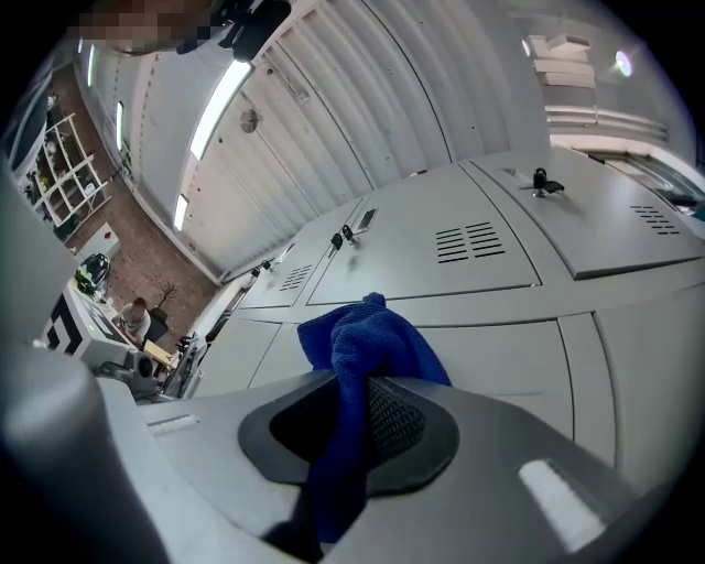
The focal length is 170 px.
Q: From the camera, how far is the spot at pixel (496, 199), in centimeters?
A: The spot at pixel (496, 199) sits about 17 cm away.
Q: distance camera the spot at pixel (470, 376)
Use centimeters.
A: About 8 cm.
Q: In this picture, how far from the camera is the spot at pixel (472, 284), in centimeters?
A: Depth: 12 cm.
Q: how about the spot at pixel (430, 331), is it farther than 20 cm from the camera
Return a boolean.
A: False
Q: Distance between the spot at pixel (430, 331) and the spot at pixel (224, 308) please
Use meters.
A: Looks like 3.80 m.
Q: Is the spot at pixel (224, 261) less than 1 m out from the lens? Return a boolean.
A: False
